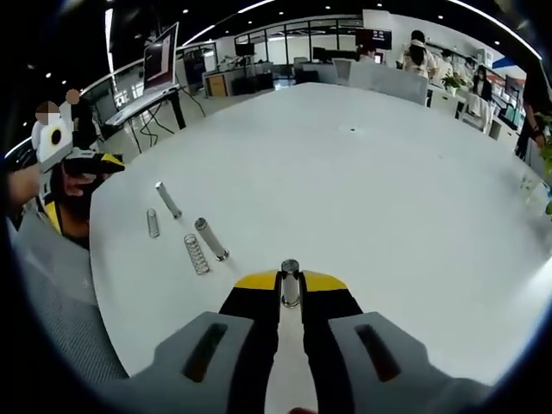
depth of the spot at pixel (385, 86) Answer: 0.854 m
Give me the difference in range between the spot at pixel (406, 130) and the spot at pixel (355, 259), the first being farther. Answer: 0.274 m
Not the pixel distance, the real one: how far is the spot at pixel (406, 130) from the spot at pixel (355, 259)? Answer: 0.495 m
How far away does the spot at pixel (211, 258) sit from the point where this was shot? Answer: 0.184 m
Is the spot at pixel (210, 56) less than 6 m away from where the picture was taken? Write 1 for yes and 0 for no. Answer: 1
Distance from camera: which is greater, the spot at pixel (203, 261) or the spot at pixel (260, 108)? Answer: the spot at pixel (260, 108)
The spot at pixel (203, 261) from the spot at pixel (260, 108), distance? Answer: 0.619 m
